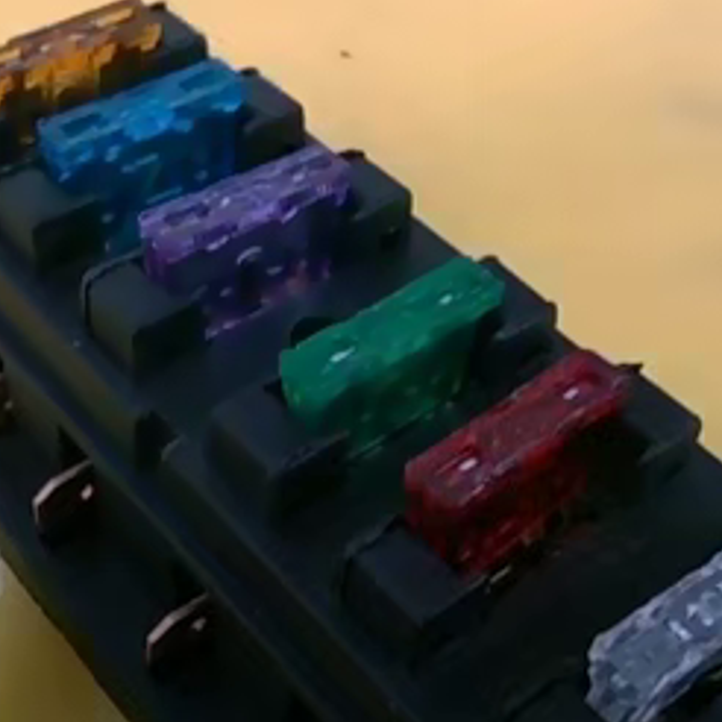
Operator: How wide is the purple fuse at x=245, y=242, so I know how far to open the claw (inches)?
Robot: 0.4 in
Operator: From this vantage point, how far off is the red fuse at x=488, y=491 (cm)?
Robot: 7.9 cm
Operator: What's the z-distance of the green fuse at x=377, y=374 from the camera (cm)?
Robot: 8.7 cm
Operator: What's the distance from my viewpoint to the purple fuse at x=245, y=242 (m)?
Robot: 0.098 m
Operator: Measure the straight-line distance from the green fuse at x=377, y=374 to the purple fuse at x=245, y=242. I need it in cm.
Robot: 1.9 cm
